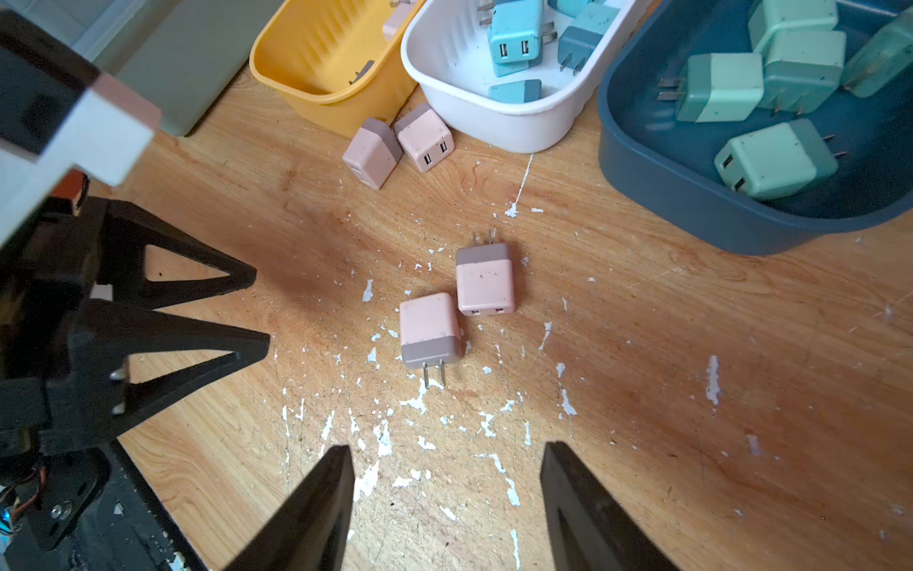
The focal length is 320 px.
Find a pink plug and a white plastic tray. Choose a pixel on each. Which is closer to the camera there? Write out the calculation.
Pink plug: at (483, 262), depth ≈ 23.6 cm
White plastic tray: at (445, 42), depth ≈ 31.3 cm
Comparison: 23.6 < 31.3
Closer: pink plug
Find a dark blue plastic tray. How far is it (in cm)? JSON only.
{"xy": [702, 207], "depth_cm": 19.1}
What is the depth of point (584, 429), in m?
0.211
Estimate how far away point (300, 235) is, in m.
0.322
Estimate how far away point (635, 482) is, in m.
0.196
